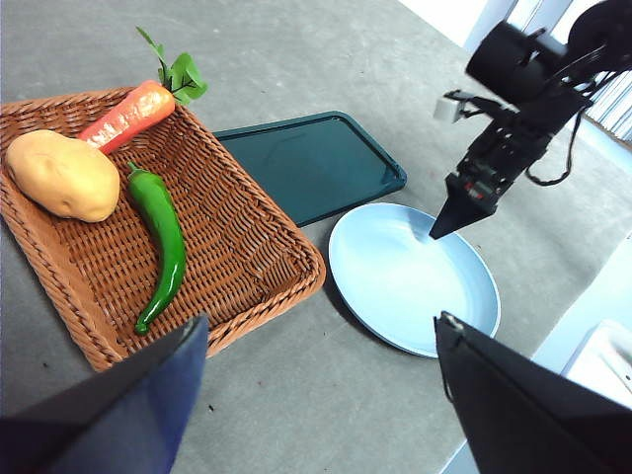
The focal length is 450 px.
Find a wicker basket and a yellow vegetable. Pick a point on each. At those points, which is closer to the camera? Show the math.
Wicker basket: at (253, 266), depth ≈ 42.9 cm
Yellow vegetable: at (57, 170), depth ≈ 36.0 cm
Depths: 36.0 < 42.9
Closer: yellow vegetable
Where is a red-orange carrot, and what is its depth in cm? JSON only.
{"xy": [150, 103], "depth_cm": 43.9}
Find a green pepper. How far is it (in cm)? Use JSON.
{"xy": [148, 190], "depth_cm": 40.8}
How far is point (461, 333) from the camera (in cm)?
11.3
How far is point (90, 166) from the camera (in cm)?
37.4
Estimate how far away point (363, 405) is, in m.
0.39
